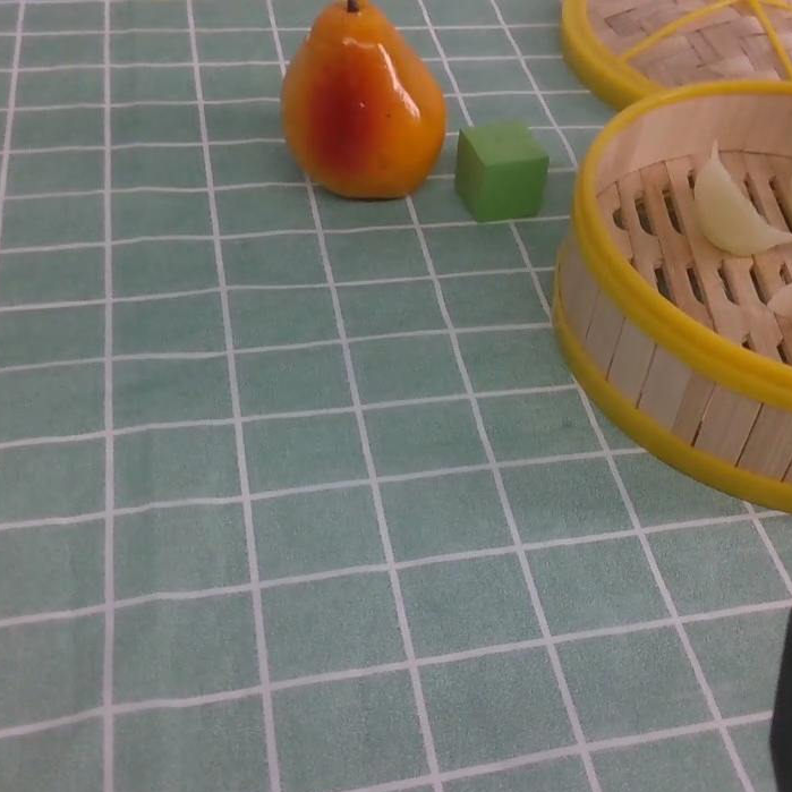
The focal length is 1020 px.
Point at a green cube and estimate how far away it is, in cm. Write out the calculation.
Location: (501, 168)
Edges: (502, 122), (502, 219)
Span in pixels = 219 - 122 = 97 px
Physical span ≈ 4.8 cm
Depth = focal length × physical span / span in pixels = 1020 × 4.8 / 97 = 50.5 cm
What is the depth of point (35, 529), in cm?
36.3
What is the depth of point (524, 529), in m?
0.381
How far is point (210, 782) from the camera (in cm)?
30.7
